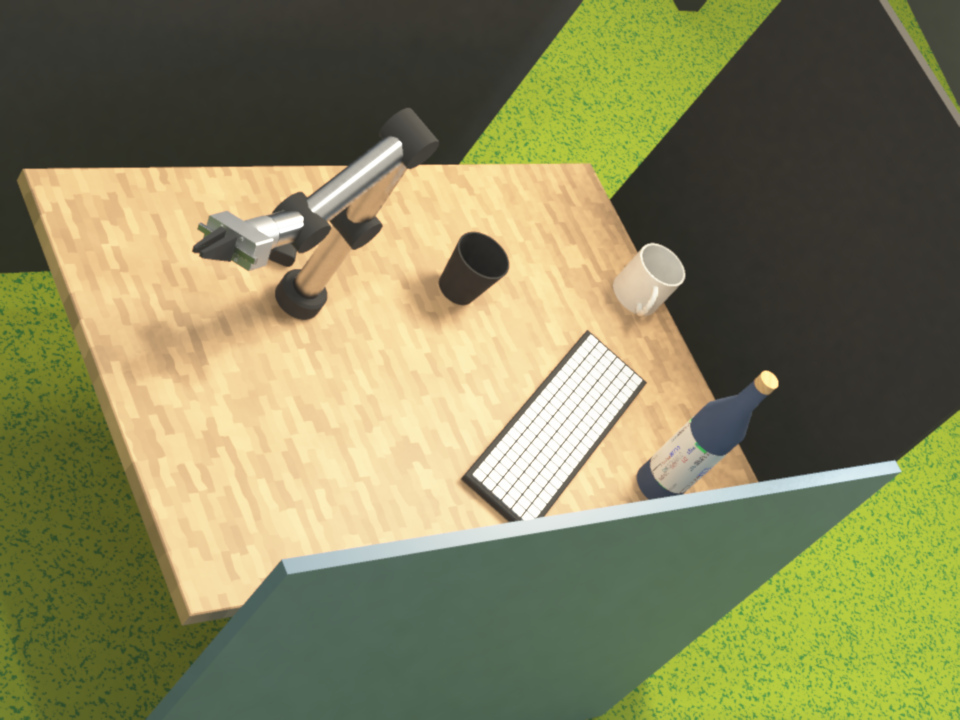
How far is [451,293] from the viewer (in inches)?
116.04

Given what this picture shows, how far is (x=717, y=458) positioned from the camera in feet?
9.318

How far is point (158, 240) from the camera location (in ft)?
8.954

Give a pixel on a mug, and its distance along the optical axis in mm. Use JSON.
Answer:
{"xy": [648, 279], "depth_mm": 3112}

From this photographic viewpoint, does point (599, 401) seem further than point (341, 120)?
No

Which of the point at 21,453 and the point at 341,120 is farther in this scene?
the point at 341,120

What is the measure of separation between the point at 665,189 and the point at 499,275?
57.5cm

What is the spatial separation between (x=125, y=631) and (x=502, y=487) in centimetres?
71.5

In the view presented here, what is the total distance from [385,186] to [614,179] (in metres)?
1.873

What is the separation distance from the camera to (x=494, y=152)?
4.220 meters

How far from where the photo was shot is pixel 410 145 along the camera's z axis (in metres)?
2.497

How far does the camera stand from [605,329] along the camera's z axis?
122.30 inches

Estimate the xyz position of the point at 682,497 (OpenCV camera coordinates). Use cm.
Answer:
(27.7, 18.8, 258.7)

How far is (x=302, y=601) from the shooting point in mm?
2281

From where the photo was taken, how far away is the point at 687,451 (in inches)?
111.94

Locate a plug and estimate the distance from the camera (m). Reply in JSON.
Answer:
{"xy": [283, 255], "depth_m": 2.806}

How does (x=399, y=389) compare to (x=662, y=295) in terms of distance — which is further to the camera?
(x=662, y=295)

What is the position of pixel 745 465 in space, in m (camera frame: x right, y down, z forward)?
(0.434, 0.172, 3.086)

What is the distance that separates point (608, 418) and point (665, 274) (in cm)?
34.9
